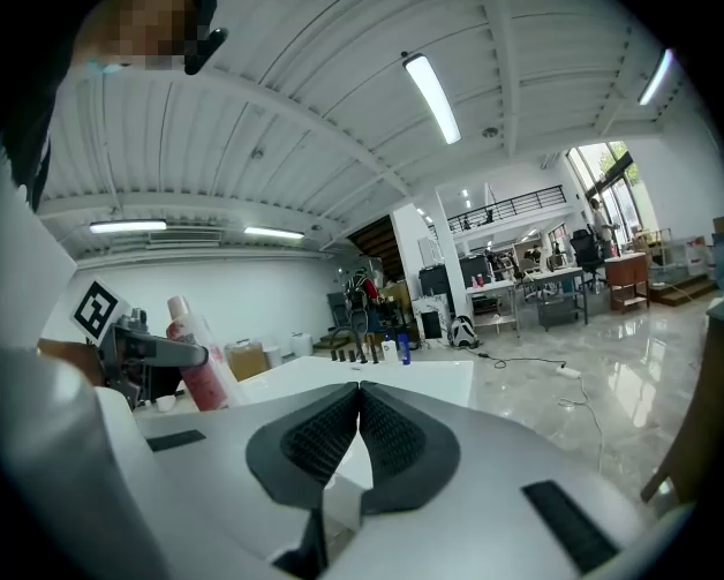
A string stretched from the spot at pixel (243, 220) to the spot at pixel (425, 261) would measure 4107 mm.
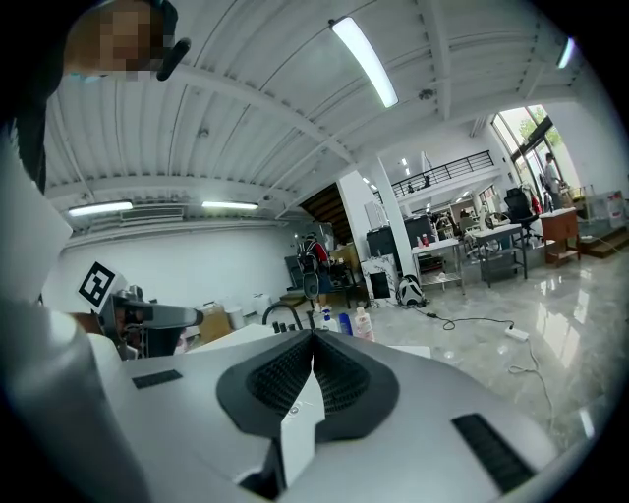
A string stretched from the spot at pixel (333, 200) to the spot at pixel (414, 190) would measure 6583 mm.
